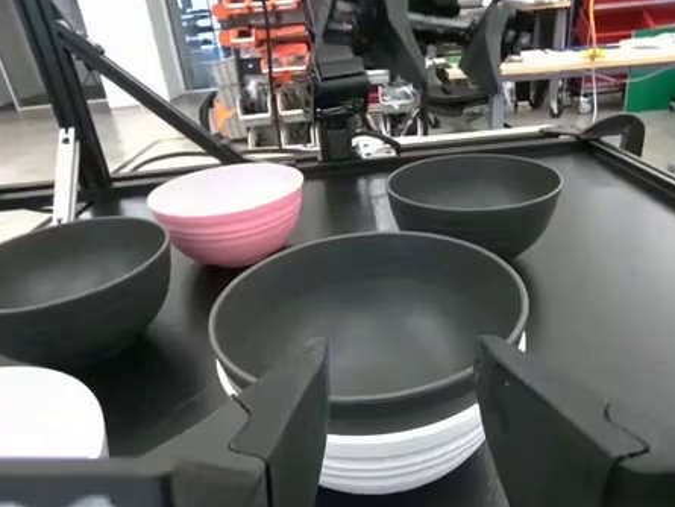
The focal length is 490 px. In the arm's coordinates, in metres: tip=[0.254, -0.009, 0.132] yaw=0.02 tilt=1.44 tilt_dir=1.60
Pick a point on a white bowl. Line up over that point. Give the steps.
White bowl: pixel (6, 412)
Where the gripper would land: below the picture
Gap right in the picture ≈ -0.196 m
Gap up in the picture ≈ 0.097 m
Picture right, in the arm's axes = (cos(yaw), sin(yaw)) = (cos(0.02), sin(0.02)) = (1.000, 0.020)
Picture up, in the arm's axes = (-sin(yaw), cos(yaw)) = (-0.020, 1.000)
Move = gap right · picture right + gap up · picture up = -0.196 · (1.000, 0.020) + 0.097 · (-0.020, 1.000) = (-0.198, 0.093) m
New position = tip + move = (0.254, -0.009) + (-0.198, 0.093) = (0.056, 0.084) m
Distance to move = √((-0.198)² + 0.093²) = 0.219 m
Already lined up (within 0.02 m)? 0.219 ≥ 0.02, so no
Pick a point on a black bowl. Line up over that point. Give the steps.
Black bowl: pixel (67, 301)
Where the gripper would land: below the picture
Gap right in the picture ≈ -0.198 m
Gap up in the picture ≈ 0.173 m
Picture right, in the arm's axes = (cos(yaw), sin(yaw)) = (cos(0.02), sin(0.02)) = (1.000, 0.020)
Picture up, in the arm's axes = (-sin(yaw), cos(yaw)) = (-0.020, 1.000)
Move = gap right · picture right + gap up · picture up = -0.198 · (1.000, 0.020) + 0.173 · (-0.020, 1.000) = (-0.201, 0.169) m
New position = tip + move = (0.254, -0.009) + (-0.201, 0.169) = (0.053, 0.160) m
Distance to move = √((-0.201)² + 0.169²) = 0.263 m
Already lined up (within 0.02 m)? 0.263 ≥ 0.02, so no
